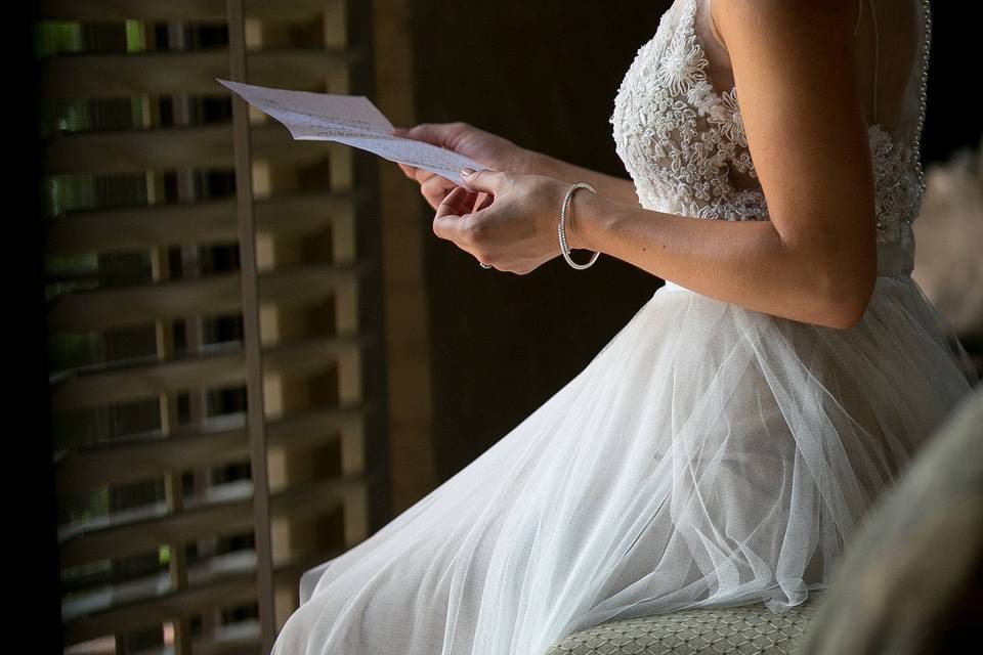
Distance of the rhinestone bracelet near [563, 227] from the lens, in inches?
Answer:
49.9 in
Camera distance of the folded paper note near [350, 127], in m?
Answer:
1.360 m
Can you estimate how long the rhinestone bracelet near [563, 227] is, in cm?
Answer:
6.1 cm
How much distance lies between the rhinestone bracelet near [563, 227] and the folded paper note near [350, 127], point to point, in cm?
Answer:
21.0 cm
